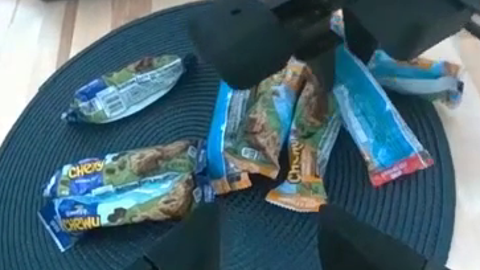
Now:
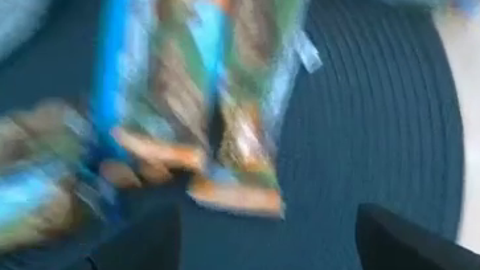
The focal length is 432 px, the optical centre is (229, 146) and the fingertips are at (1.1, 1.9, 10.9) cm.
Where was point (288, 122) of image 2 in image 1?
[334, 163]
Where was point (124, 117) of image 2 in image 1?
[227, 147]
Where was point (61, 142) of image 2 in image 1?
[183, 161]
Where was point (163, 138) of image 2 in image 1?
[253, 160]
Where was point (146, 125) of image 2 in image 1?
[242, 152]
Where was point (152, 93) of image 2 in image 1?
[247, 135]
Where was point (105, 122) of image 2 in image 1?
[212, 153]
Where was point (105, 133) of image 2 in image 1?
[211, 159]
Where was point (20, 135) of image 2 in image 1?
[157, 156]
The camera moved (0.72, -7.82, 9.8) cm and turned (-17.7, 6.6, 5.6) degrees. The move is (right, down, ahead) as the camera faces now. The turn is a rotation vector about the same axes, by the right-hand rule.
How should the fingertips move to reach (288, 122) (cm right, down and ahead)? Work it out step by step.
In image 1: (334, 163)
Lens distortion: small
Without the rotation = (334, 163) rotated by (17.7, -6.6, -5.6) degrees = (280, 20)
Disparity in y = 20 - 122 = -102 px
Pixels from centre = 20 - 146 = -126 px
Depth = (focal length × move down - pixels from centre × move ahead) / disparity = (432 × (-7.82) - (-126) × 9.8) / (-102) = (-3378.24 - (-1234.8)) / (-102) = -2143.44 / (-102) = 21.0 cm
Right of the camera = (x - centre x) × depth / focal length = (288 - 229) × 21.0 / 432 = 2.9 cm
Down from the camera = (y - centre y) × depth / focal length = (122 - 146) × 21.0 / 432 = -1.2 cm
Offset = (right, down, depth) - fingertips = (2.9, -1.2, 21.0) - (1.1, 1.9, 10.9) = (1.8, -3.1, 10.1) cm
Between the fingers? no
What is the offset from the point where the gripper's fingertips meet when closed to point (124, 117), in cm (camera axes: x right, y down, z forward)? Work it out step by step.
In image 1: (227, 147)
Lens distortion: small
Without the rotation = (227, 147) rotated by (17.7, -6.6, -5.6) degrees = (169, 12)
Disparity in y = 12 - 117 = -105 px
Pixels from centre = 12 - 146 = -134 px
Depth = (focal length × move down - pixels from centre × move ahead) / disparity = (432 × (-7.82) - (-134) × 9.8) / (-105) = (-3378.24 - (-1313.2)) / (-105) = -2065.04 / (-105) = 19.7 cm
Right of the camera = (x - centre x) × depth / focal length = (124 - 229) × 19.7 / 432 = -4.8 cm
Down from the camera = (y - centre y) × depth / focal length = (117 - 146) × 19.7 / 432 = -1.3 cm
Offset = (right, down, depth) - fingertips = (-4.8, -1.3, 19.7) - (1.1, 1.9, 10.9) = (-5.9, -3.2, 8.8) cm
Between the fingers? no
